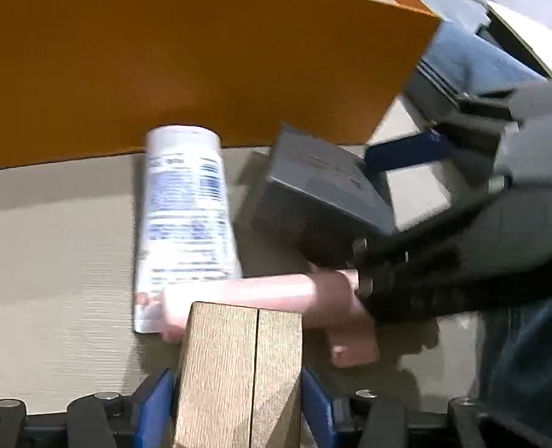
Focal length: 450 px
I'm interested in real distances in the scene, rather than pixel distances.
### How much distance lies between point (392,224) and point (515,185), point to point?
9 cm

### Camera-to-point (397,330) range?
26 cm

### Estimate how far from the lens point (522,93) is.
20 cm

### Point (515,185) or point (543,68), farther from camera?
point (543,68)

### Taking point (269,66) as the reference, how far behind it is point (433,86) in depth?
15 cm

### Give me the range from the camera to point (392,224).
23 cm

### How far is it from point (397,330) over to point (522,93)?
16 cm

